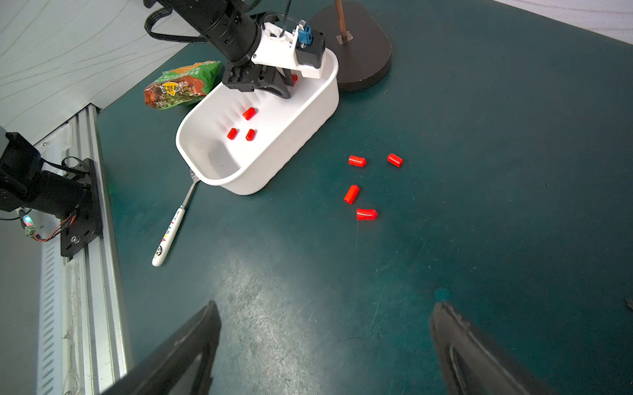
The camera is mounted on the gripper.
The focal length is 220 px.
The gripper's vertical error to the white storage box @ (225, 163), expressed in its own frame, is 4 cm down.
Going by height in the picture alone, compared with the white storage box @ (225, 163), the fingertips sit lower.
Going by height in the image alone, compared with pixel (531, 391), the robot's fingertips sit higher.
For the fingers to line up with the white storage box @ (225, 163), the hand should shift 16 cm to the left.
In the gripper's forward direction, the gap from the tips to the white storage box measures 29 cm.
